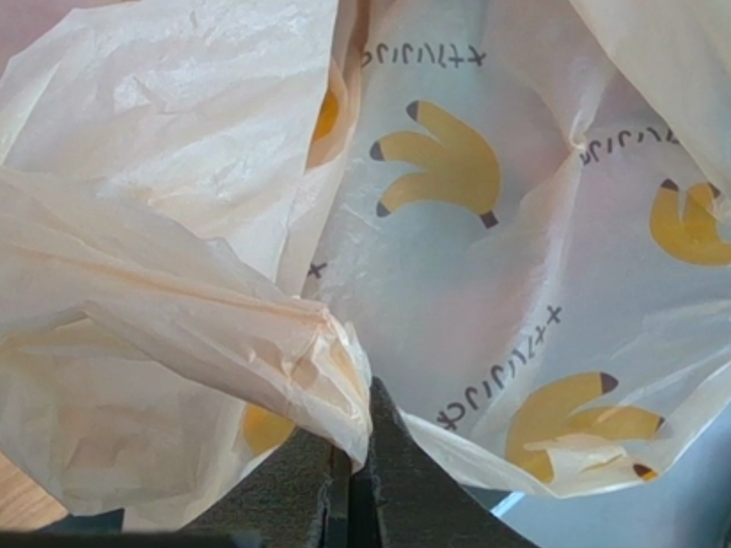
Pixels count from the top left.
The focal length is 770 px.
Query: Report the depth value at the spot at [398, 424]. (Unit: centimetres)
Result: The z-distance from the camera to the spot at [398, 424] is 11.6 centimetres.
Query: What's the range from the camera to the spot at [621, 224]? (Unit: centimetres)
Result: Looking through the camera, the spot at [621, 224] is about 25.6 centimetres away.
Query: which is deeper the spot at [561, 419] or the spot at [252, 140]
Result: Of the spot at [561, 419] and the spot at [252, 140], the one with the larger depth is the spot at [561, 419].
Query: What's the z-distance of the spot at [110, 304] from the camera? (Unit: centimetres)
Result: The distance between the lens and the spot at [110, 304] is 11.5 centimetres.
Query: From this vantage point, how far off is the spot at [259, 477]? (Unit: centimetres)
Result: Relative to the camera, the spot at [259, 477] sits at a depth of 9.3 centimetres.
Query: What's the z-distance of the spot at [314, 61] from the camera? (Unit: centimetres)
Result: The camera sees the spot at [314, 61] at a depth of 16.7 centimetres.
